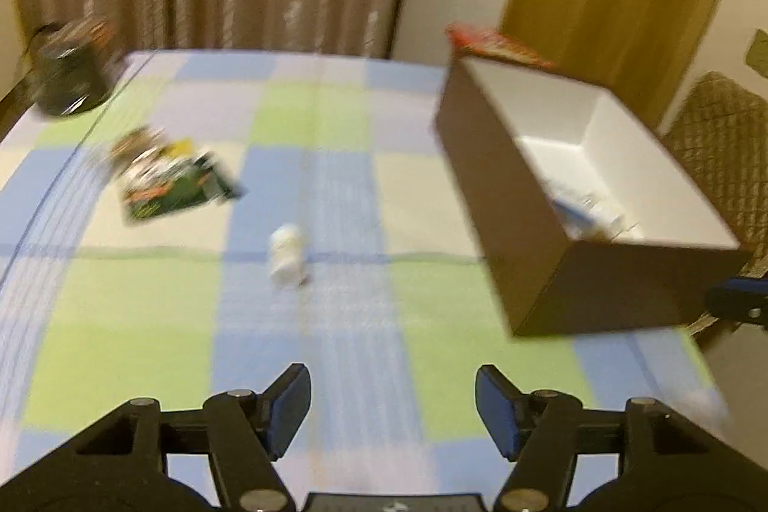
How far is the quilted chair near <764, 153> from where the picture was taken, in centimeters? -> The depth is 58.6 centimeters.
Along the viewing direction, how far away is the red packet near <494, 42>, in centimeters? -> The camera is 61.3 centimeters from the red packet near <494, 42>.
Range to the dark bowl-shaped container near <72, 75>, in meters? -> 0.419 meters.
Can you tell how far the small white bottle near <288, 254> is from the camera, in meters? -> It's 0.337 meters away.
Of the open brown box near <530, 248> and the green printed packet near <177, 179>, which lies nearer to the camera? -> The open brown box, I think.
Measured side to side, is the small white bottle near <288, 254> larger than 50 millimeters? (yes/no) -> no
